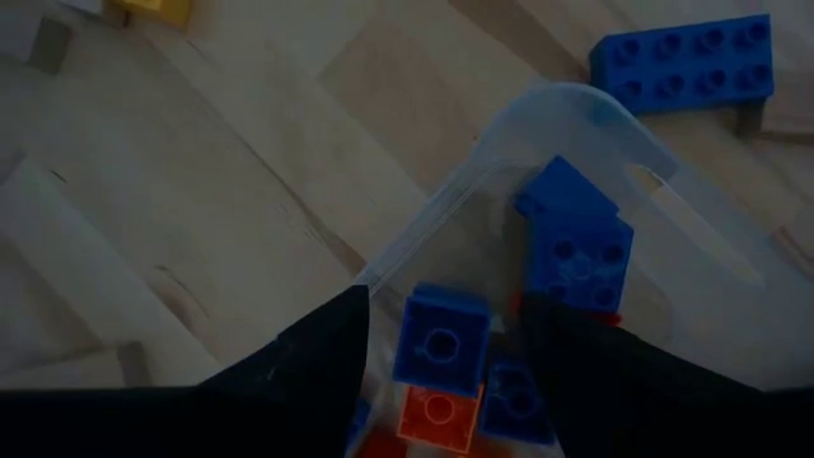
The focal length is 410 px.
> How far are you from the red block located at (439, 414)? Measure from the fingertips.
approx. 3.6 in
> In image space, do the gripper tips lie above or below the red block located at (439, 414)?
above
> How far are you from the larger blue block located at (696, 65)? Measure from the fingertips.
approx. 5.9 in
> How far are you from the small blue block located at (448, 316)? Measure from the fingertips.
approx. 1.9 in
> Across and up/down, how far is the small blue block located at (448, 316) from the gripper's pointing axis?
right: 0.1 in and down: 1.1 in
